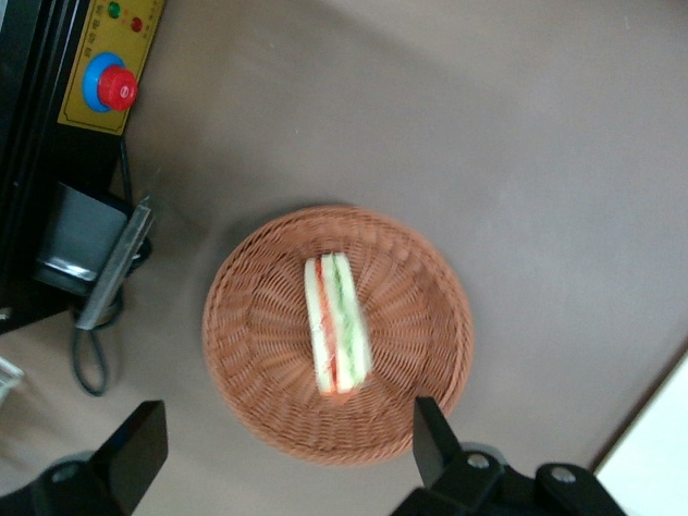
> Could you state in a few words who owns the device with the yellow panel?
The photo cannot show that.
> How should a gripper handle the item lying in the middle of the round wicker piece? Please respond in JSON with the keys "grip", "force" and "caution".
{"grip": "close the jaws across its narrow width, near the middle", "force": "light", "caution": "avoid squeezing hard, as the layers may deform or slip apart"}
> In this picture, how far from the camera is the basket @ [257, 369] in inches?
Roughly 20.1 inches from the viewpoint.
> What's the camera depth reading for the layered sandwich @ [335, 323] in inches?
The camera is 16.4 inches from the layered sandwich @ [335, 323].
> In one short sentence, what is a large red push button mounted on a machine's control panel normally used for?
It is normally used to stop the machine quickly in an emergency.
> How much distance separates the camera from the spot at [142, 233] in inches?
The depth is 17.2 inches.
